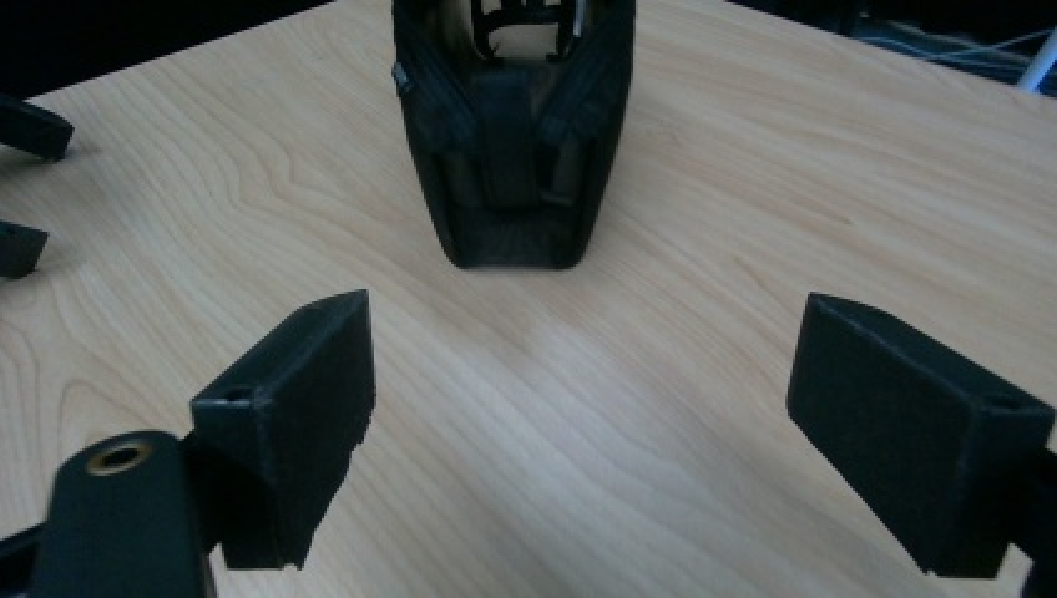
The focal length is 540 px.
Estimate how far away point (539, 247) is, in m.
0.219
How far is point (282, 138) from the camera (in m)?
0.301
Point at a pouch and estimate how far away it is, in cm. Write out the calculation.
Location: (519, 138)
Edge pixels: (407, 134), (619, 134)
Size in pixels = 619 - 407 = 212 px
True size ≈ 7.8 cm
Distance = focal length × true size / size in pixels = 540 × 7.8 / 212 = 19.9 cm
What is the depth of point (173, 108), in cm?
32.7
